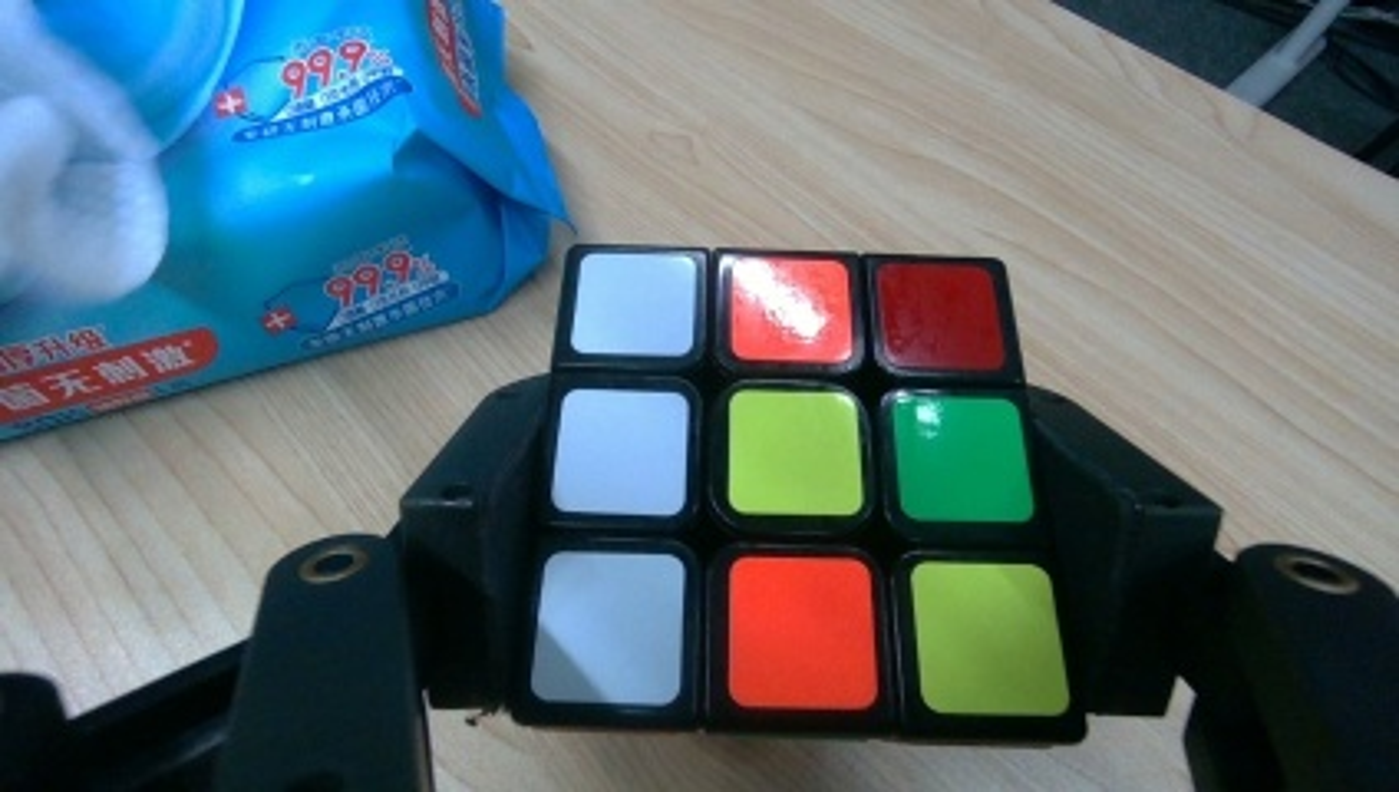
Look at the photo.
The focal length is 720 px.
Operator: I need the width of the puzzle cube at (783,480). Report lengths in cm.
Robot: 4.8 centimetres
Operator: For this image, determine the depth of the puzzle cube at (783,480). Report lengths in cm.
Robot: 6.7 centimetres
